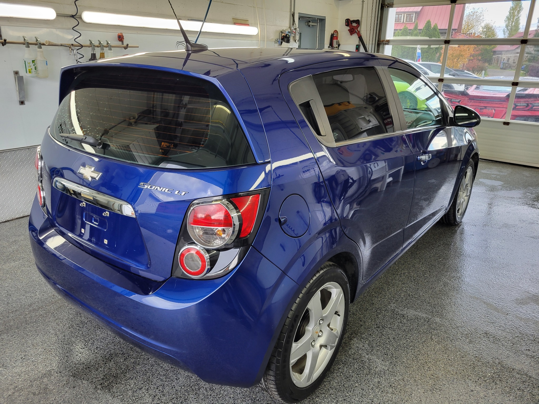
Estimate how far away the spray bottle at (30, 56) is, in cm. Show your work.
Opposite edges: (24, 36), (29, 76)
Physical size ≈ 32.3 cm
Apparent size = sqrt((29 - 24)^2 + (76 - 36)^2) = 40 px
Focal length ≈ 400 px
Distance = focal length * physical size / apparent size = 400 * 32.3 / 40 = 323.0 cm
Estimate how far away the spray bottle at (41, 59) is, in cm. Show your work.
Opposite edges: (39, 38), (41, 78)
Physical size ≈ 33.2 cm
Apparent size = sqrt((41 - 39)^2 + (78 - 38)^2) = 40 px
Distance = focal length * physical size / apparent size = 400 * 33.2 / 40 = 332.0 cm
